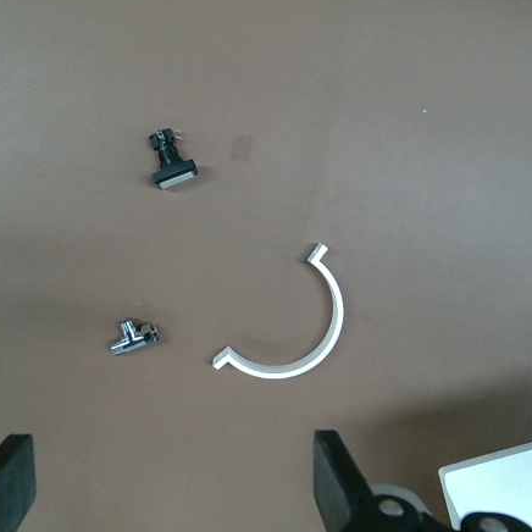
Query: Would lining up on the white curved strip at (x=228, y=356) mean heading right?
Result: Yes.
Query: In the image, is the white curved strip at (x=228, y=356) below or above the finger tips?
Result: Above.
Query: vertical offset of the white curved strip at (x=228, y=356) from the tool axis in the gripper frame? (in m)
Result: Down by 0.083 m.
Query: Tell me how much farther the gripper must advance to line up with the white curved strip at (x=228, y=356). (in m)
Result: Roughly 0.393 m.
